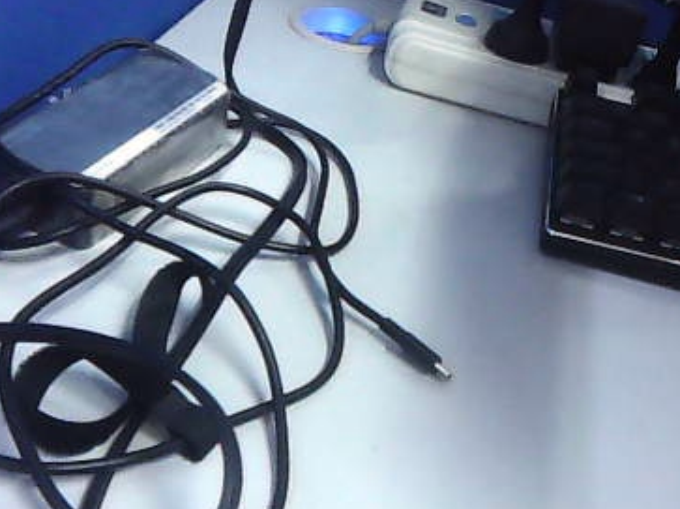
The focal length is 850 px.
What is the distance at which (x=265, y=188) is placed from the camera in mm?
393

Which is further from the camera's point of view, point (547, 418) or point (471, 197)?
point (471, 197)

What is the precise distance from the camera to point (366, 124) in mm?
461

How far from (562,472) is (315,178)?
188mm

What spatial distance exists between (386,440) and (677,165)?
0.22 meters

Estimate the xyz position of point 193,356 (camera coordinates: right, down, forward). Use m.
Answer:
(-0.051, 0.036, 0.301)

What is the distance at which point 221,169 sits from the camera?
383 mm

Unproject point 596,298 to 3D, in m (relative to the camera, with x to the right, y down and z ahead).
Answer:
(0.113, 0.019, 0.366)

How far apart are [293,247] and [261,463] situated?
10.9cm

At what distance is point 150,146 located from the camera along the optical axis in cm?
35.2

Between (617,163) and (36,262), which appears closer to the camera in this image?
(36,262)

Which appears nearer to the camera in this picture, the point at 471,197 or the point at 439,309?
the point at 439,309

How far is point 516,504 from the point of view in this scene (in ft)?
0.88

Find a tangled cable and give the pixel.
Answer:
(135, 350)

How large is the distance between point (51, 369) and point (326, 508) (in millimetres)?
96

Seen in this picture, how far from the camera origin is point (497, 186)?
43.2 cm

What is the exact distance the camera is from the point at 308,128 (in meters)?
0.43

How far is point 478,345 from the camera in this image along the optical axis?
330 mm
